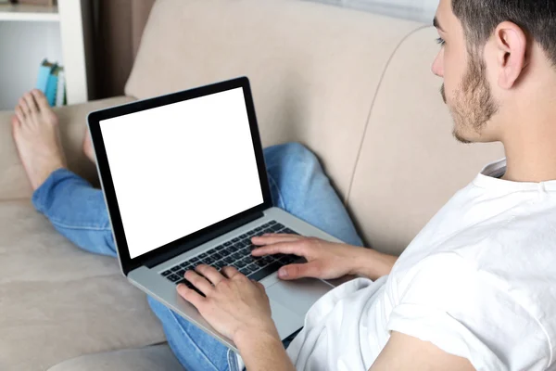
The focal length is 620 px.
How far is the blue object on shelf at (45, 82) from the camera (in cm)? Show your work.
Edge pixels: (55, 63), (50, 106)
Physical size ~ 13.8 cm
Size in pixels = sqrt((55 - 50)**2 + (106 - 63)**2) = 43 px
Depth = focal length * physical size / size in pixels = 620 * 13.8 / 43 = 199.0 cm
